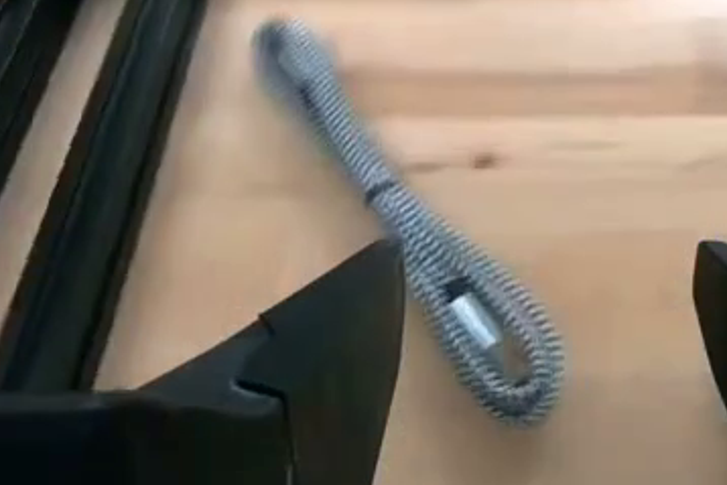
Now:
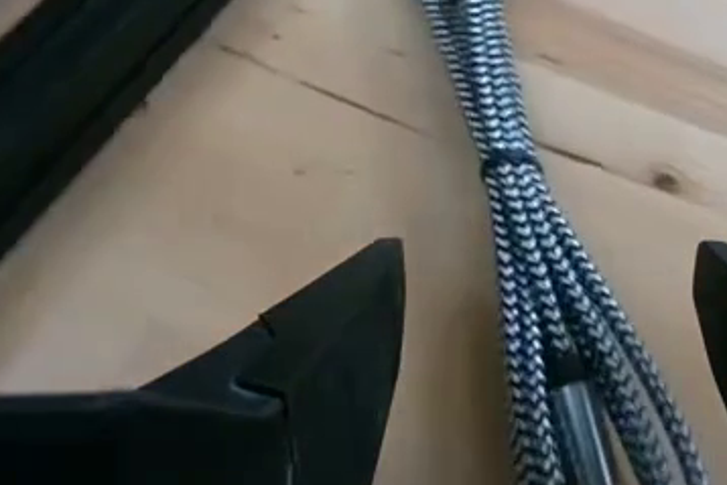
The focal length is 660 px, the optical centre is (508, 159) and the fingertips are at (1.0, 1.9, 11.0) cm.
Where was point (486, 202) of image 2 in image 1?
[377, 217]
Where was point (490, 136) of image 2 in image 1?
[365, 179]
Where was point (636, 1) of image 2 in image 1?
[434, 49]
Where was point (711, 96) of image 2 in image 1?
[502, 96]
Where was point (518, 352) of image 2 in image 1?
[422, 295]
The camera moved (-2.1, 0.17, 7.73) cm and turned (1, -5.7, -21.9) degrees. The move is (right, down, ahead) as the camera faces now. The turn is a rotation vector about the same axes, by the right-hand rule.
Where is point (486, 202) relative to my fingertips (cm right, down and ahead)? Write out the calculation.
Match in image 1: (377, 217)
Lens distortion: small
With the camera's turn undone = (377, 217) rotated by (-1, 5.7, 21.9) degrees = (428, 187)
Parallax in x = 428 − 486 = -58 px
Pixels from centre = 428 − 508 = -80 px
Depth = (focal length × move right − pixels from centre × move ahead) / parallax = (660 × (-2.1) − (-80) × 7.73) / (-58) = (-1386 − (-618.4)) / (-58) = -767.6 / (-58) = 13.2 cm
Right of the camera = (x − centre x) × depth / focal length = (486 − 508) × 13.2 / 660 = -0.4 cm
Down from the camera = (y − centre y) × depth / focal length = (202 − 159) × 13.2 / 660 = 0.9 cm
From the fingertips = (right, down, depth) − fingertips = (-0.4, 0.9, 13.2) − (1.0, 1.9, 11.0) = (-1.4, -1.0, 2.2) cm
Is that point where the fingertips would close? no
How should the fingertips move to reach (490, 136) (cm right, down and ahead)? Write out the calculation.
Match in image 1: (365, 179)
Lens distortion: small
With the camera's turn undone = (365, 179) rotated by (-1, 5.7, 21.9) degrees = (432, 148)
Parallax in x = 432 − 490 = -58 px
Pixels from centre = 432 − 508 = -76 px
Depth = (focal length × move right − pixels from centre × move ahead) / parallax = (660 × (-2.1) − (-76) × 7.73) / (-58) = (-1386 − (-587.48)) / (-58) = -798.52 / (-58) = 13.8 cm
Right of the camera = (x − centre x) × depth / focal length = (490 − 508) × 13.8 / 660 = -0.4 cm
Down from the camera = (y − centre y) × depth / focal length = (136 − 159) × 13.8 / 660 = -0.5 cm
From the fingertips = (right, down, depth) − fingertips = (-0.4, -0.5, 13.8) − (1.0, 1.9, 11.0) = (-1.4, -2.4, 2.8) cm
Is that point where the fingertips would close? no
